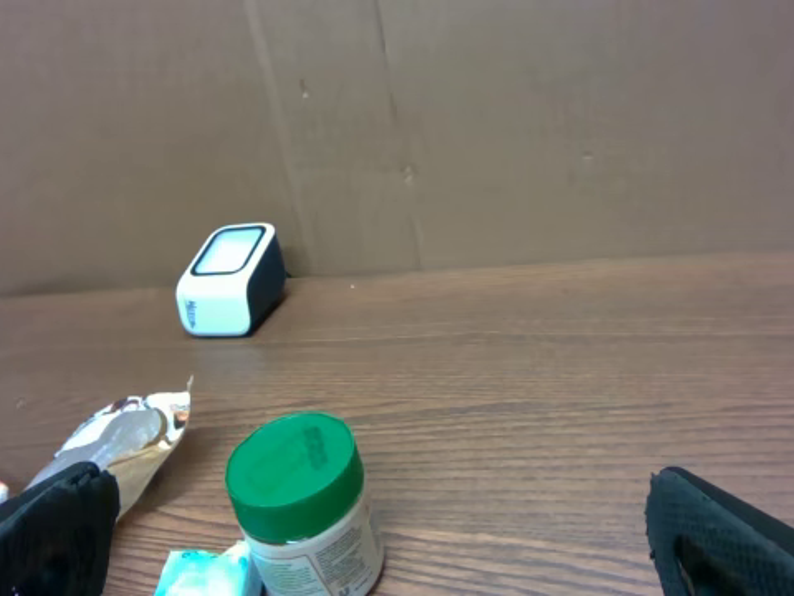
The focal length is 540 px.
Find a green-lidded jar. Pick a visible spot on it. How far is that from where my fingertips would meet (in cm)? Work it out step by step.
Where the fingertips would meet: pixel (391, 492), depth ~ 9.5 cm
Green-lidded jar: pixel (295, 466), depth ~ 25.8 cm
Ahead = object depth - fingertip depth = 25.8 - 9.5 = 16.3 cm
Right of the fingertips ~ -4.7 cm
Down from the fingertips ~ 4.7 cm
Distance = sqrt(ahead**2 + right**2 + down**2) = sqrt(16.3**2 + (-4.7)**2 + 4.7**2) = 17.6 cm
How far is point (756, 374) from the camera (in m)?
0.380
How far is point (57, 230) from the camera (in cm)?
78.5
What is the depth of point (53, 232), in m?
0.786
